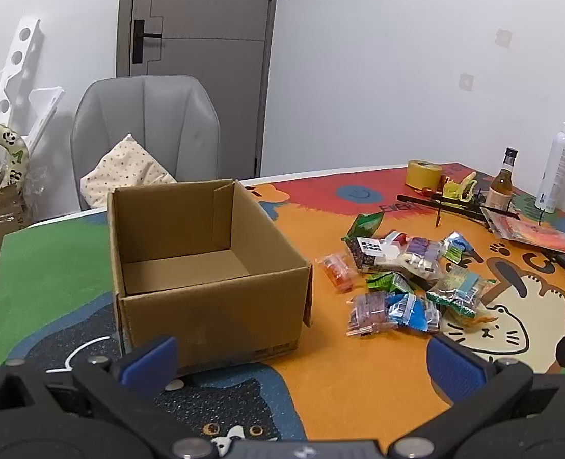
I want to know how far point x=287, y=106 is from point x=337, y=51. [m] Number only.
0.507
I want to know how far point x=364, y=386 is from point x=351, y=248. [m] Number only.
0.219
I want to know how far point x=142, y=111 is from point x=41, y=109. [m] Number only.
0.775
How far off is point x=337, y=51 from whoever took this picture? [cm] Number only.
156.3
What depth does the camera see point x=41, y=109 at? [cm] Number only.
144.1
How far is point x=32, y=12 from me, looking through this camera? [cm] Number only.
131.7
